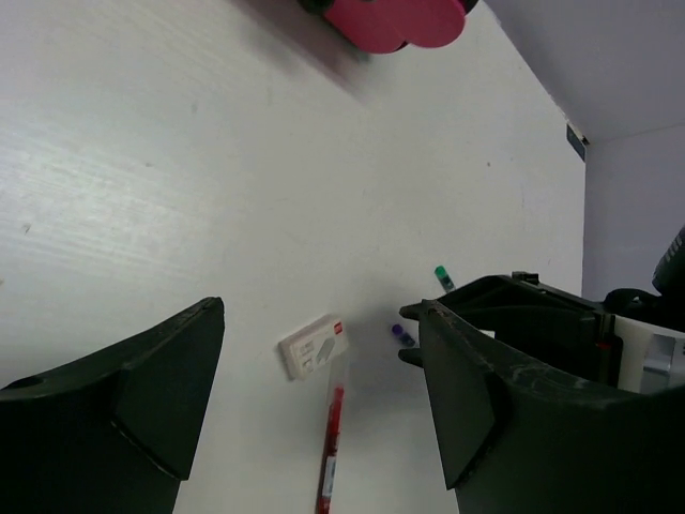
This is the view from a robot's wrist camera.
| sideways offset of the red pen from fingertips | 0.7 centimetres right. |
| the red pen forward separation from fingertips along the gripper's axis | 4.5 centimetres. |
